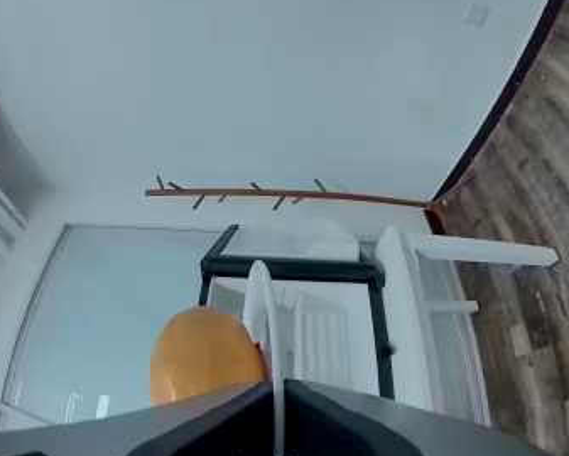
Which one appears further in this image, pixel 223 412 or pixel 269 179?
pixel 269 179

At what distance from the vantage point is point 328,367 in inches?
26.02

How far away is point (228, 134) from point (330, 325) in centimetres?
92.9

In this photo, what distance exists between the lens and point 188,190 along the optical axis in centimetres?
117.6

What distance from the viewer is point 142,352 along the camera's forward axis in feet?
2.991

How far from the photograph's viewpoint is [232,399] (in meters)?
0.082

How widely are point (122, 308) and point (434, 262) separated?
1641 mm

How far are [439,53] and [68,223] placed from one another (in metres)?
2.033

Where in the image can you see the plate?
(262, 323)

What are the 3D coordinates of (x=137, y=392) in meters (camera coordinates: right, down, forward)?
(-0.593, 0.649, 0.810)

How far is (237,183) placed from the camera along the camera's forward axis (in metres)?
1.376

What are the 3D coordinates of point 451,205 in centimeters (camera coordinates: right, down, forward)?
(98.8, -15.1, 136.1)

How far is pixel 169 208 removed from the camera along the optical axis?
1.346 metres

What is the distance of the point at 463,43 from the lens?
2.506 ft

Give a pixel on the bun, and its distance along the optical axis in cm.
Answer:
[200,355], 10.8 cm

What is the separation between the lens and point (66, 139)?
110.6 centimetres

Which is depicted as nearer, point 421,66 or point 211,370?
point 211,370

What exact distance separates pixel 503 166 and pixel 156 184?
180.5cm

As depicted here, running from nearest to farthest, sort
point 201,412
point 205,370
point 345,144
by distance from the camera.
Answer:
1. point 201,412
2. point 205,370
3. point 345,144
